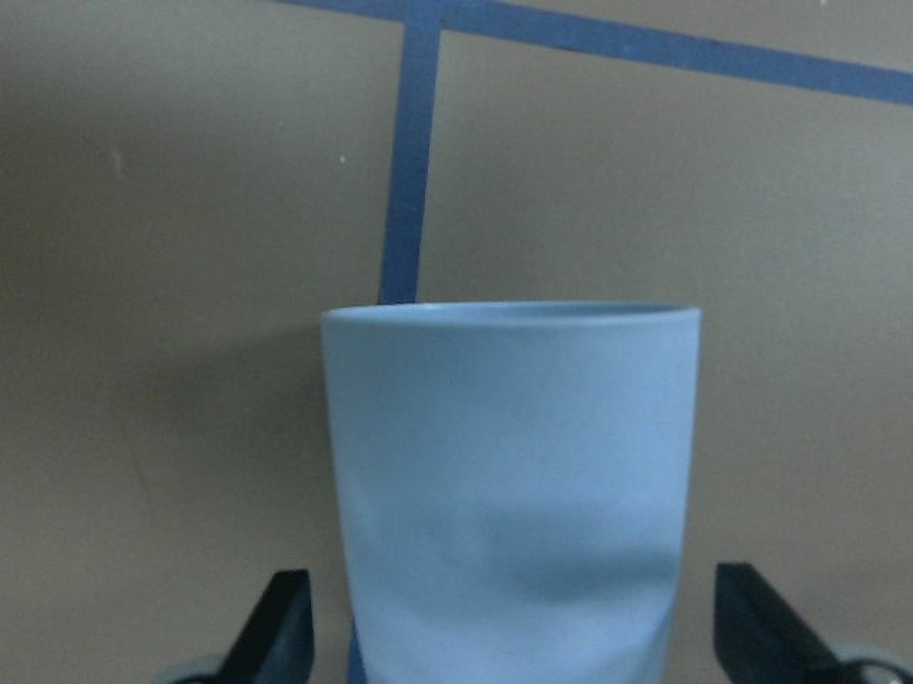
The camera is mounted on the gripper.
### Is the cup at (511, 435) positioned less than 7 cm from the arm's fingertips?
Yep.

